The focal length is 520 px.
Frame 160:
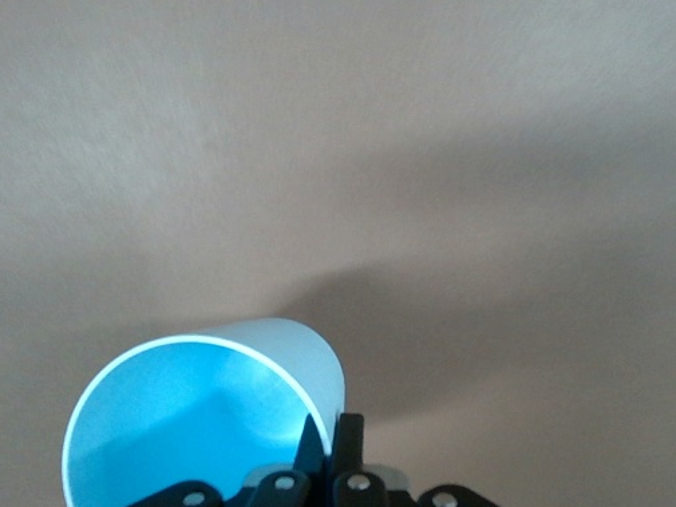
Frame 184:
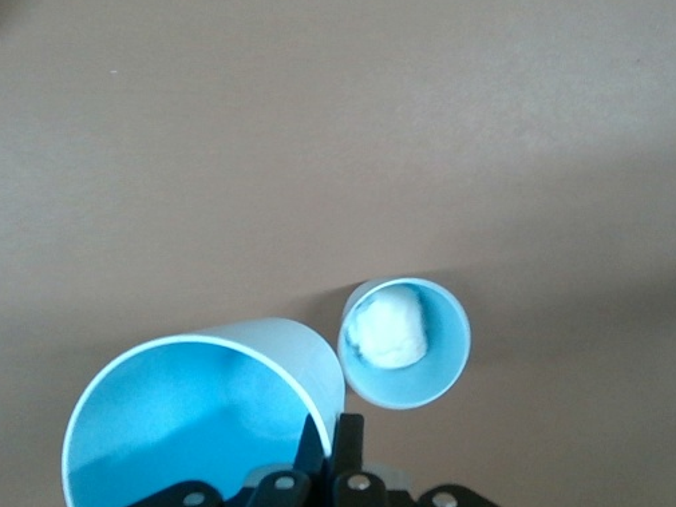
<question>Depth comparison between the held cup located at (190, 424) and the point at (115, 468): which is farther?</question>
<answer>held cup located at (190, 424)</answer>
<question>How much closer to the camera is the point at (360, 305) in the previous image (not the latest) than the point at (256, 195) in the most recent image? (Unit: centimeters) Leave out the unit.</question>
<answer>12.0</answer>
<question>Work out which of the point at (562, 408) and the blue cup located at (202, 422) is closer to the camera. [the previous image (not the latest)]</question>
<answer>blue cup located at (202, 422)</answer>
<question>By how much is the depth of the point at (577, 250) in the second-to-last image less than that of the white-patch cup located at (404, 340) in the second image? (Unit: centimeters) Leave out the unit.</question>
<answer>11.4</answer>
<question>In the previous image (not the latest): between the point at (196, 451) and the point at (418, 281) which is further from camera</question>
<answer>point at (418, 281)</answer>
